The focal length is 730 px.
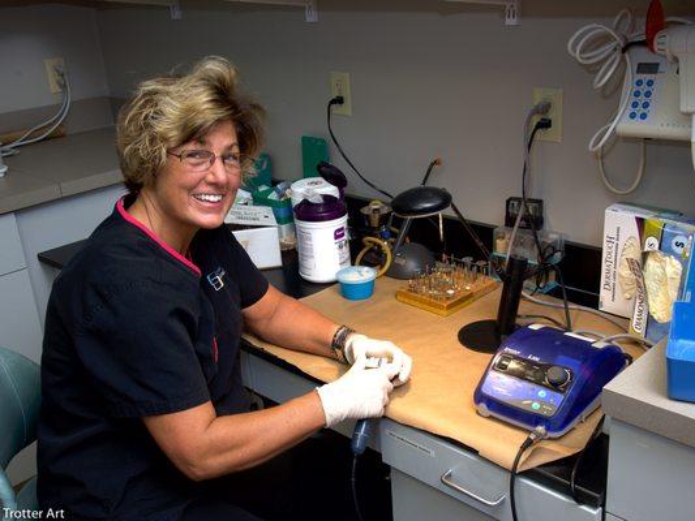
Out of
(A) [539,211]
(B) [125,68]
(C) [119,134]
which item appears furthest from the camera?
(B) [125,68]

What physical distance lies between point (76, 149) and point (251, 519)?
5.81 feet

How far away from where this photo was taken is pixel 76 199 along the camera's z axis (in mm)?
2282

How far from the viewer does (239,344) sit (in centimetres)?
143

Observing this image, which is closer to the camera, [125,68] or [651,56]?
[651,56]

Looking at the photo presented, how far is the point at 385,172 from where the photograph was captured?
1988mm

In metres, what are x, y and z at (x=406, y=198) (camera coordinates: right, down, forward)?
(0.11, -0.12, 1.43)

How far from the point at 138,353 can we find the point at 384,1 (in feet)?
3.72

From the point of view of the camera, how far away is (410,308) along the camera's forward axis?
1.59m

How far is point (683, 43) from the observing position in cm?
126

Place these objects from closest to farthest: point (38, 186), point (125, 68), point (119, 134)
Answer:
point (119, 134)
point (38, 186)
point (125, 68)

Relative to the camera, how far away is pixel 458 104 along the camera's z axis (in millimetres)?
1751

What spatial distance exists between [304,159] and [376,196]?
0.90 ft

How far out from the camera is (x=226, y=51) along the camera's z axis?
2306 millimetres

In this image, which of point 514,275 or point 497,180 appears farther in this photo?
point 497,180

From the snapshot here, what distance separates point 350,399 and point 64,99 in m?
2.14

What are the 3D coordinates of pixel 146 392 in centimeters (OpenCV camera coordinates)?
(-31, 20, 112)

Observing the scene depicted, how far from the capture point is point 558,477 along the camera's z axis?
104 cm

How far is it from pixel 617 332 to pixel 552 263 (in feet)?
0.88

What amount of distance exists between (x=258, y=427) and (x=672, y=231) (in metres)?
0.78

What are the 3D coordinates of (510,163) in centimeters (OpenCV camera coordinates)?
(38, -23, 170)

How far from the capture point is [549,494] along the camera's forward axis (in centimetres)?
105
